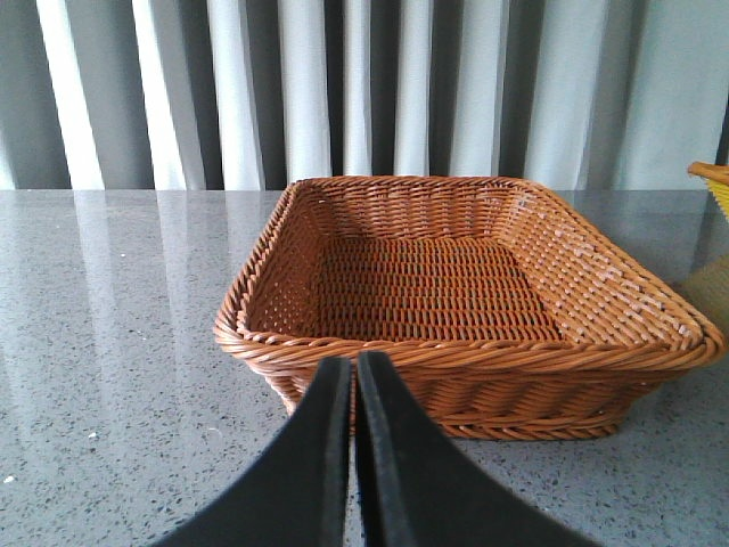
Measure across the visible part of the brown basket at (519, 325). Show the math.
Physical span ≈ 24.4 cm
Edge pixels: (224, 303), (696, 311)
Span in pixels = √((696 − 224)² + (311 − 303)²) = 472 px
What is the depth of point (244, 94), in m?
0.722
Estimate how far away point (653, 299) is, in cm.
31.4
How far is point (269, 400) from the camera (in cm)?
33.0
